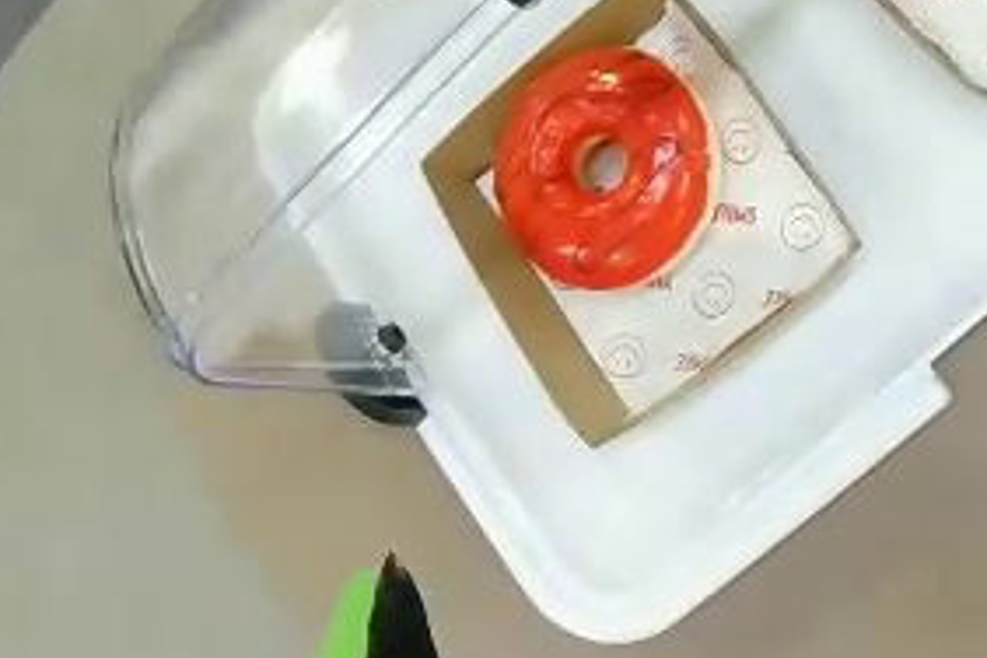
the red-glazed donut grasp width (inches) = 3.4
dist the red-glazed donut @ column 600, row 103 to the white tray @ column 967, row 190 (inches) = 5.6
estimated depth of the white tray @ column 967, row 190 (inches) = 18.0
